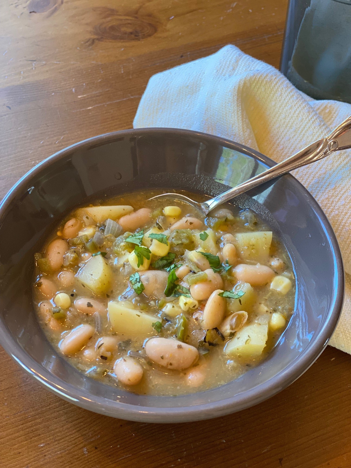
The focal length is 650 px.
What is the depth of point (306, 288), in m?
0.291
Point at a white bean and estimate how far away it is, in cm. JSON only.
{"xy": [171, 353], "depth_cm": 26.4}
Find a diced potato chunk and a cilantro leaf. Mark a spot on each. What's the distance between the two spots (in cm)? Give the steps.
Diced potato chunk: pixel (107, 212), depth ≈ 32.0 cm
Cilantro leaf: pixel (170, 283), depth ≈ 29.2 cm
Difference in the image plane ≈ 4.6 cm
Depth difference = 32.0 − 29.2 = 2.8 cm
Distance = √(difference in the image plane² + depth difference²) = √(4.6² + 2.8²) = 5.4 cm
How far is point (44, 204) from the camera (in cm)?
30.3
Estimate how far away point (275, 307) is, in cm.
28.9
